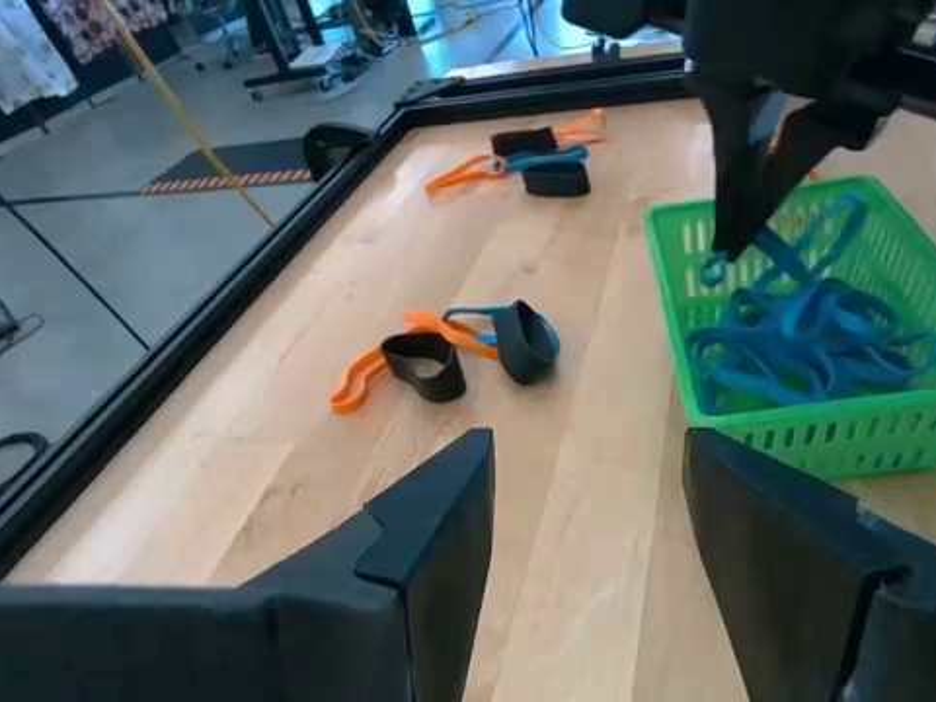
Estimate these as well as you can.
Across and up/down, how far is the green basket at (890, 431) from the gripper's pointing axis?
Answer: 4.5 inches to the right, 1.7 inches down
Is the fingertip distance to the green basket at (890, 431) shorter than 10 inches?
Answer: Yes
